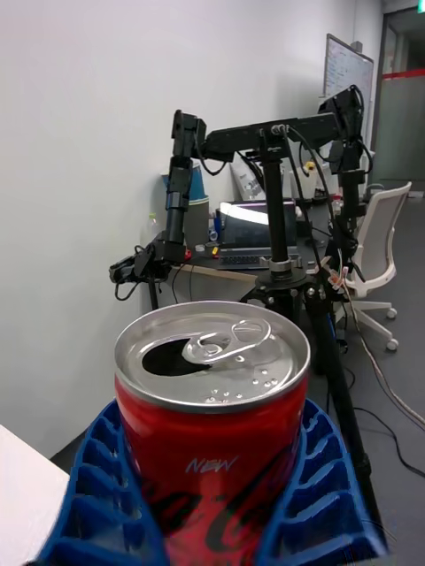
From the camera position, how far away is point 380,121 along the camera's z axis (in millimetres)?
6133

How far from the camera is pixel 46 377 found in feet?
4.470

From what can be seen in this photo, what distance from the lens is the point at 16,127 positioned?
1109 millimetres

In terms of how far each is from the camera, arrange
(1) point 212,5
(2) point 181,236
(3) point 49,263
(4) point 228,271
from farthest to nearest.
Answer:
(1) point 212,5 → (4) point 228,271 → (3) point 49,263 → (2) point 181,236

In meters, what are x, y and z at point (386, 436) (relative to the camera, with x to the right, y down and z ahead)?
(0.771, 0.656, 1.495)

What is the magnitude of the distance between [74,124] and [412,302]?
2.521 metres

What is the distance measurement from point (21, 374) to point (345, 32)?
4.516m

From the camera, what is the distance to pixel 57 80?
46.97 inches

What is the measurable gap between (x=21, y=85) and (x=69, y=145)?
0.230 metres

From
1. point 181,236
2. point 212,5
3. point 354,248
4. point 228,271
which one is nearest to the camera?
point 181,236

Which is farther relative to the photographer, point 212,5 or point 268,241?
point 212,5

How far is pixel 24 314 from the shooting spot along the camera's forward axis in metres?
1.243

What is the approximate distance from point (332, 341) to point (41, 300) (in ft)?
3.459

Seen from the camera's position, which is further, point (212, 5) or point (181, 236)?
point (212, 5)

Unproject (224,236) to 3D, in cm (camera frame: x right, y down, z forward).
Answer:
(7.5, -24.2, 171.4)

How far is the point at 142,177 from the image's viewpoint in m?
1.607

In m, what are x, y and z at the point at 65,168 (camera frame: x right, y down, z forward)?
(-0.531, -0.434, 1.274)

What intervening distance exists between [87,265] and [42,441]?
2.424 ft

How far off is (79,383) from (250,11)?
2.350 m

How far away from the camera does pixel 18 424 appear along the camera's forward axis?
4.248 ft

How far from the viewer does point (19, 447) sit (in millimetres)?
535

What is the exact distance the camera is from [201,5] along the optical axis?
5.698 ft

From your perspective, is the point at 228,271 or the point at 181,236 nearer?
the point at 181,236
